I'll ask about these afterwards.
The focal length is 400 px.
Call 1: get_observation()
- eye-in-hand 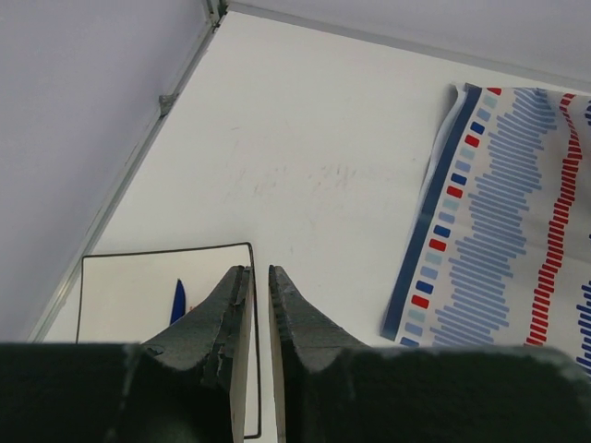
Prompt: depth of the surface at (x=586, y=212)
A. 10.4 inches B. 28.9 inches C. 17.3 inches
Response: C

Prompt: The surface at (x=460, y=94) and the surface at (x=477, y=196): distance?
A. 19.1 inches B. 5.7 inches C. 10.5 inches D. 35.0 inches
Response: B

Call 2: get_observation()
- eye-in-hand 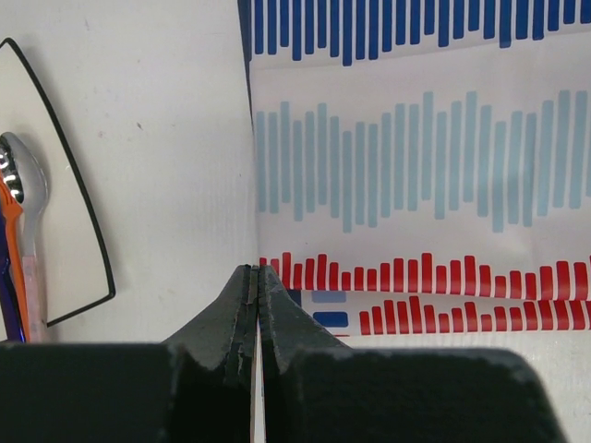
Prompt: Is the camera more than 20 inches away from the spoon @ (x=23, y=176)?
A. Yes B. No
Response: B

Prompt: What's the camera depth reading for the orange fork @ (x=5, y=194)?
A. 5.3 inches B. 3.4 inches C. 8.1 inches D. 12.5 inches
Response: D

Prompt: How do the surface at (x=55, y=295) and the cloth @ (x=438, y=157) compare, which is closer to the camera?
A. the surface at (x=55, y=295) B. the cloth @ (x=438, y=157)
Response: B

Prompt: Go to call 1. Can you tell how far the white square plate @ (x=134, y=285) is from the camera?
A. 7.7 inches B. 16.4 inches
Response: B

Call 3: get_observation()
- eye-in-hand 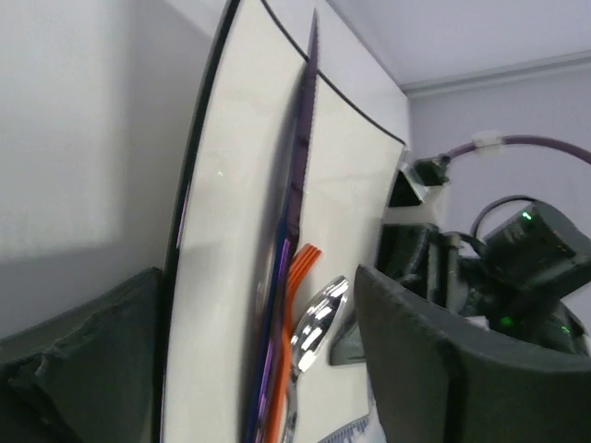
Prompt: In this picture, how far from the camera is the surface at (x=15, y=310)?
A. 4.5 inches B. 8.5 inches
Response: A

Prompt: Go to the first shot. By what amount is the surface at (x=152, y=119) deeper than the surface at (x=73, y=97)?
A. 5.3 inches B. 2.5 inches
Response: A

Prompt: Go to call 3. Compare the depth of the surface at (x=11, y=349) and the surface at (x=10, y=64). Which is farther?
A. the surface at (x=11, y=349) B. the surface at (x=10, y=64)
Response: B

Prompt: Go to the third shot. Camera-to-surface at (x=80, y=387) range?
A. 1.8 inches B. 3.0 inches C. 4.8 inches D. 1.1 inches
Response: B

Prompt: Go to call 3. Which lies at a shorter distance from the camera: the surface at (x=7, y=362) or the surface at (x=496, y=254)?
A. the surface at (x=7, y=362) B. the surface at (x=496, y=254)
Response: A

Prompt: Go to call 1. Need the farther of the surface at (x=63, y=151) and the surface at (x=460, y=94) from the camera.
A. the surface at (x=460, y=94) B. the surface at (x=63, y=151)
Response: A

